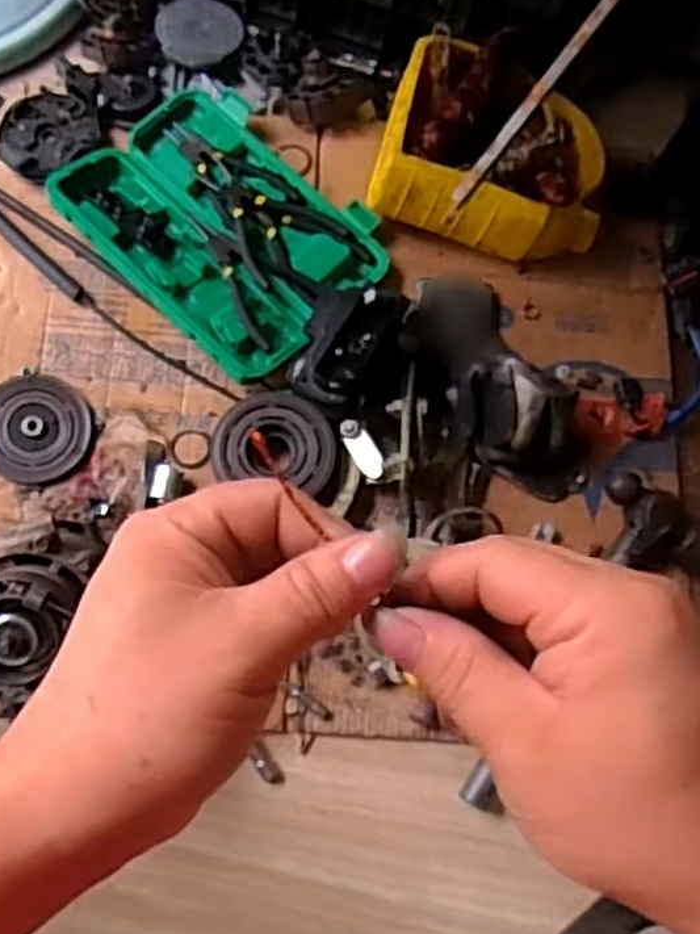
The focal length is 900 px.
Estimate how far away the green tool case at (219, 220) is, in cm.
90.2
